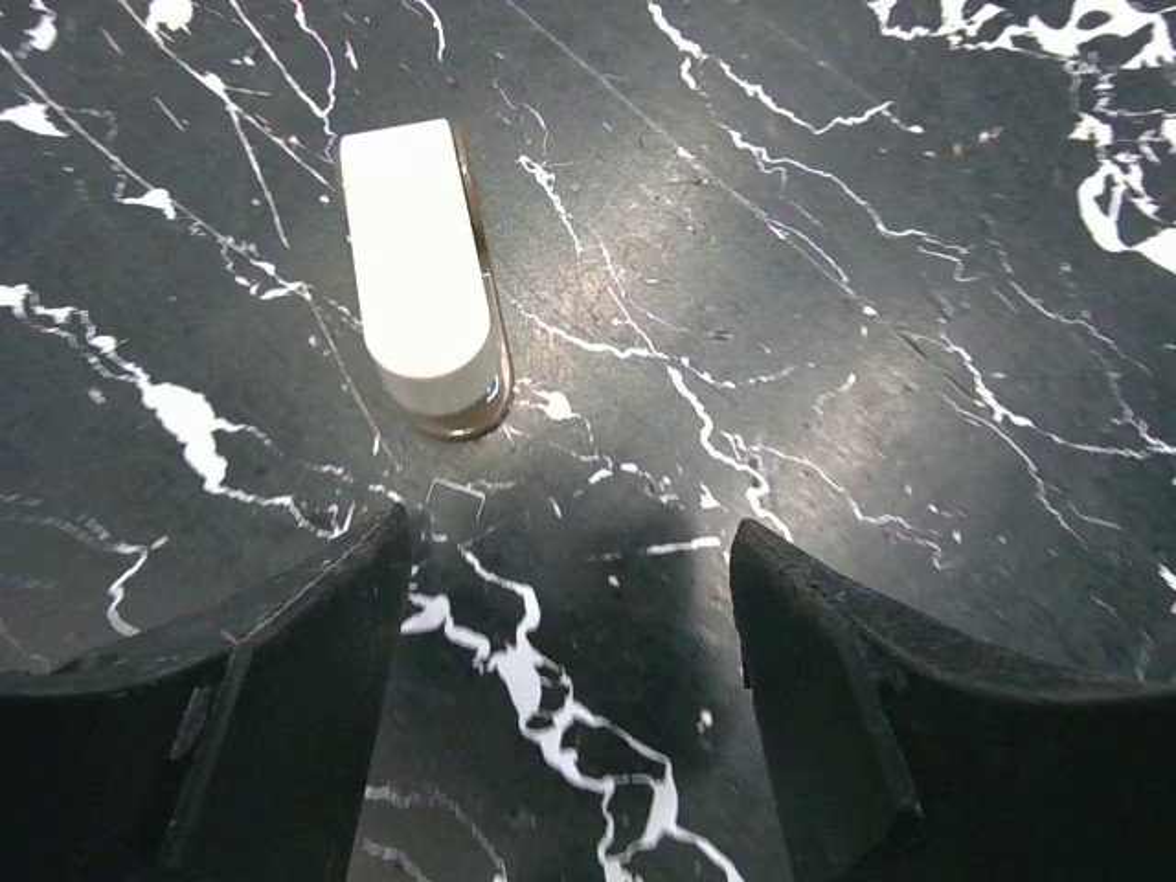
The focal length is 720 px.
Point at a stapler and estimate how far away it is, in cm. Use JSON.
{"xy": [423, 276], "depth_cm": 12.6}
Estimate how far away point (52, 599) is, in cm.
16.2
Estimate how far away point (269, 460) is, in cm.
16.6
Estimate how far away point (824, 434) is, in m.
0.174
